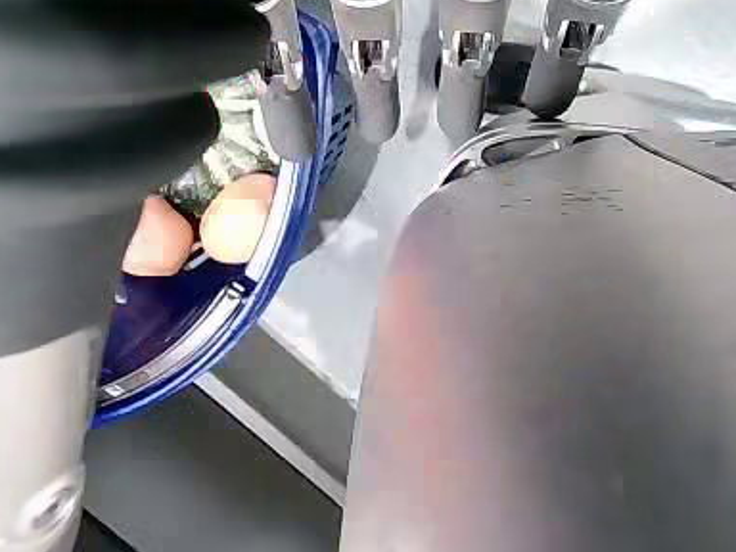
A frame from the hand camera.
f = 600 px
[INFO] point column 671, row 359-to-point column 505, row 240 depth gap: 3.0 centimetres.
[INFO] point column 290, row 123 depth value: 16.4 centimetres.
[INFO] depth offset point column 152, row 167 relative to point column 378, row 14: -8.5 centimetres.
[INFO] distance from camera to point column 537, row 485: 5.9 centimetres.
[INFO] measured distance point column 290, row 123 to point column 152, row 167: 11.6 centimetres.
